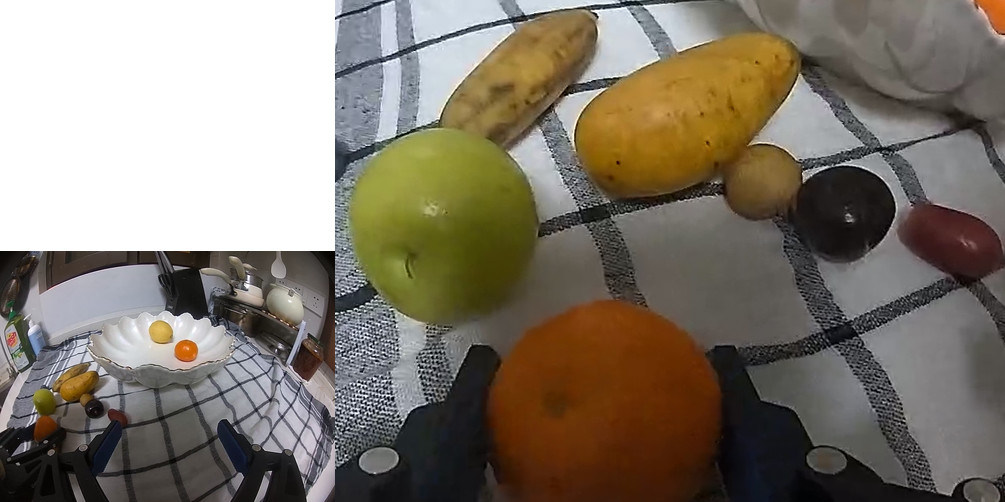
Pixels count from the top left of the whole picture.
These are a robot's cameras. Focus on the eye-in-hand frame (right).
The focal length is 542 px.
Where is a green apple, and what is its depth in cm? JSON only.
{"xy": [444, 222], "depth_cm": 11.6}
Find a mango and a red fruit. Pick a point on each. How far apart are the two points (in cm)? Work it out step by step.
Mango: at (685, 110), depth ≈ 14.0 cm
Red fruit: at (951, 240), depth ≈ 13.9 cm
Gap across the image ≈ 9.1 cm
Depth gap = 14.0 - 13.9 = 0.1 cm
Distance = sqrt(gap across the image^2 + depth gap^2) = sqrt(9.1^2 + 0.1^2) = 9.1 cm
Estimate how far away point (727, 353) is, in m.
0.11
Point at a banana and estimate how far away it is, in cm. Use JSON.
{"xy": [522, 75], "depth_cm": 17.4}
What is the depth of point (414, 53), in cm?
22.9
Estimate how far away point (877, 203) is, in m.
0.14
